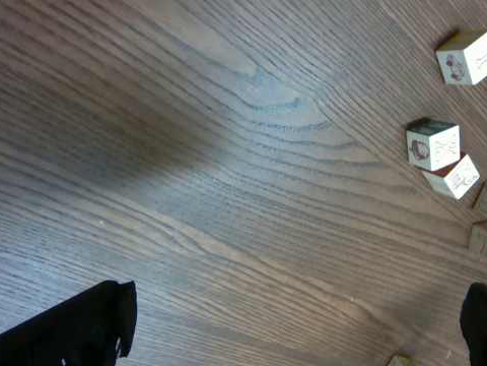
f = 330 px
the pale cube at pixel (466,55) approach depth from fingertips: 18.9cm.
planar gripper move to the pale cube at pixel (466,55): Right 13.3cm, up 5.1cm.
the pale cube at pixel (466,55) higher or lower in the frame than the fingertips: Higher.
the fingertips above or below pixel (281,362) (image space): Above.
